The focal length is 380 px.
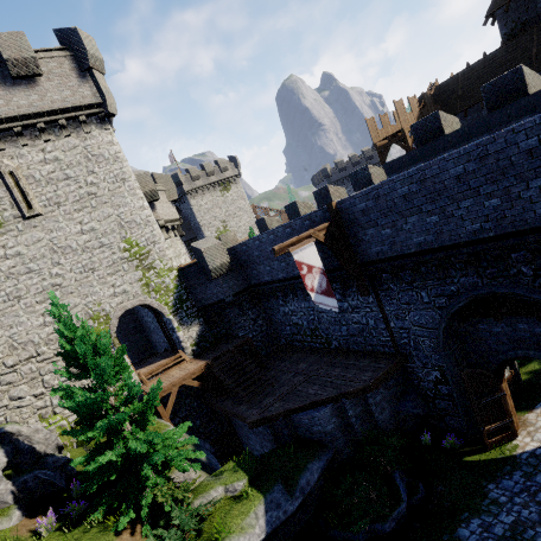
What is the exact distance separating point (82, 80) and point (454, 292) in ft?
67.5

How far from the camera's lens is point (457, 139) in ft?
46.9

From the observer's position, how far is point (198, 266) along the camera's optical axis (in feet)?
72.7

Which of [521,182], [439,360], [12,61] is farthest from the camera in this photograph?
[12,61]

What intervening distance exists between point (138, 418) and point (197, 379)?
7.16 meters

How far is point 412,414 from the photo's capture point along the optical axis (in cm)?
1564

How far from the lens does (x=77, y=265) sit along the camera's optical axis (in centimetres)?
1977

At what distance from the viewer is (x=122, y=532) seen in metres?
11.2

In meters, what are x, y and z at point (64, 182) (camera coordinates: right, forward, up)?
(-10.33, 20.09, 4.30)

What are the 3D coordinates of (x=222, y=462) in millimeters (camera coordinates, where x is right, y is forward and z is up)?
(-2549, 19202, -10219)

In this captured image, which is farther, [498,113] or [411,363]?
[411,363]

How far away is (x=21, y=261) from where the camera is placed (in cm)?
1858

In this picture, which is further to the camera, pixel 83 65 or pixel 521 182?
pixel 83 65

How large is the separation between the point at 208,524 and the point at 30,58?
2161 centimetres

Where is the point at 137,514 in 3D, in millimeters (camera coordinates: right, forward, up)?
(-4550, 12208, -8331)

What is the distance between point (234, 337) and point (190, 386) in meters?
3.74

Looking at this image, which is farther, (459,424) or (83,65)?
(83,65)

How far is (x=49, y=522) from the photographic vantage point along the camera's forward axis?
11.4m

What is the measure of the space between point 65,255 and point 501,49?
117 feet

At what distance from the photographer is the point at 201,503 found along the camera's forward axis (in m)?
11.6

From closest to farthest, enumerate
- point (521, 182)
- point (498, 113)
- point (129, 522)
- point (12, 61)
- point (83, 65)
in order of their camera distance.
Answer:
point (521, 182)
point (129, 522)
point (498, 113)
point (12, 61)
point (83, 65)

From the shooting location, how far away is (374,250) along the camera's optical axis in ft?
47.5

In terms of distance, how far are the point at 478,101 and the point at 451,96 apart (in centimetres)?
320
